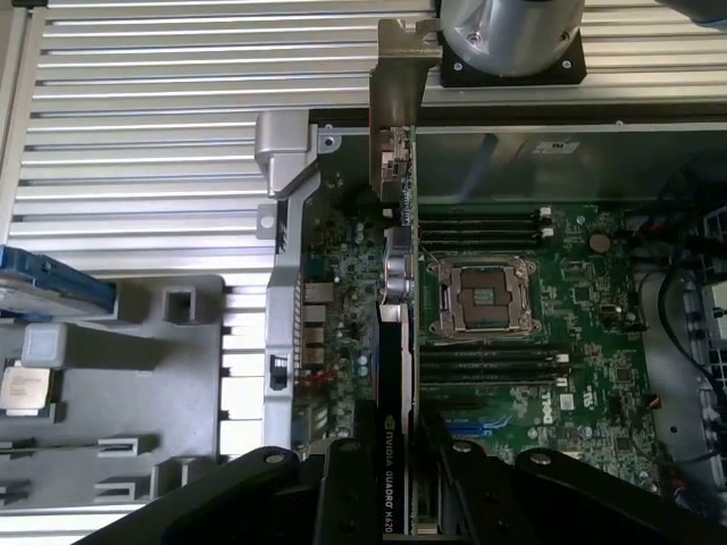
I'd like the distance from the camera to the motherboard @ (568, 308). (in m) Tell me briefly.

The motherboard @ (568, 308) lies at roughly 0.410 m from the camera.

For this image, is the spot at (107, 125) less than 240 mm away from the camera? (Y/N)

N

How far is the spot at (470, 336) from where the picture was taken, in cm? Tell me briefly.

From the lens, the spot at (470, 336) is about 40.3 cm away.

